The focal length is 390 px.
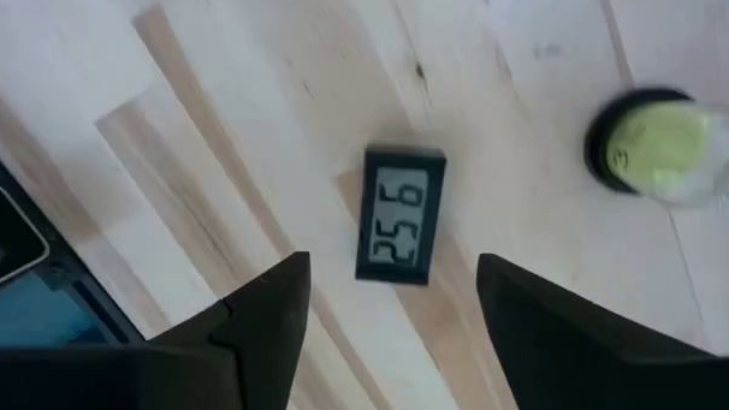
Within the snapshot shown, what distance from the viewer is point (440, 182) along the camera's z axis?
0.550 ft

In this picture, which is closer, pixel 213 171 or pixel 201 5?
pixel 201 5

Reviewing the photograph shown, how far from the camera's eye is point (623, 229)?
0.608 feet

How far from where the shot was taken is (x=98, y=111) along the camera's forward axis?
17.6 cm

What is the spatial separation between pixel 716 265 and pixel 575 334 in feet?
0.600

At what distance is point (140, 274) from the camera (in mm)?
204

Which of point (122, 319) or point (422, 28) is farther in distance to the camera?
point (122, 319)

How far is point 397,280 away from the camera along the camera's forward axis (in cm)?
18.3

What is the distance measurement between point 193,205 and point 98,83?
68 mm

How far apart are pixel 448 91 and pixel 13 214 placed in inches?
8.18

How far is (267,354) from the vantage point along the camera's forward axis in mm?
71

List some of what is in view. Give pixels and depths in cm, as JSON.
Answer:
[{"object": "small black thermometer", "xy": [402, 230], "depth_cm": 17.7}, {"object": "table", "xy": [250, 81], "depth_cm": 16.9}]

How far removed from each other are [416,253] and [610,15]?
125 millimetres

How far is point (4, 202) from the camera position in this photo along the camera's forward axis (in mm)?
178

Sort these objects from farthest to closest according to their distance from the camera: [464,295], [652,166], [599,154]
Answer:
[464,295] → [599,154] → [652,166]

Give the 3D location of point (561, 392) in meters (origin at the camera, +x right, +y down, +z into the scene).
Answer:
(0.035, 0.034, 0.070)

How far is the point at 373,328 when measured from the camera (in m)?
0.210

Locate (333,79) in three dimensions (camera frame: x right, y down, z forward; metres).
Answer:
(-0.013, -0.054, 0.168)
